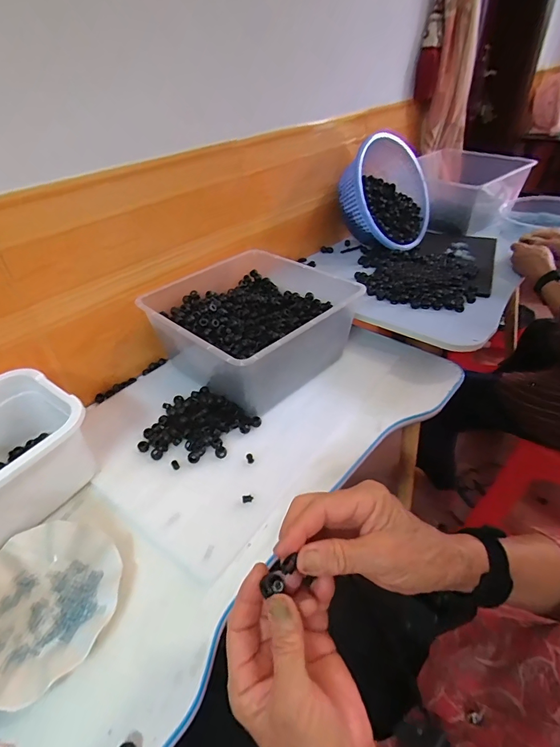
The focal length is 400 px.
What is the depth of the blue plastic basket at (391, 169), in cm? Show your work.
Edges: (387, 131), (387, 248)
Real size ≈ 30.1 cm
Size in the image = 248 − 131 = 117 px
Depth = focal length × real size ÷ size in the image = 400 × 30.1 ÷ 117 = 102.9 cm
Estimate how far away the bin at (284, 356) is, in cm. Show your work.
Edges: (198, 382), (358, 284)
Real size ≈ 35.3 cm
Size in the image = √((358 − 198)² + (382 − 284)²) = 188 px
Depth = focal length × real size ÷ size in the image = 400 × 35.3 ÷ 188 = 75.1 cm
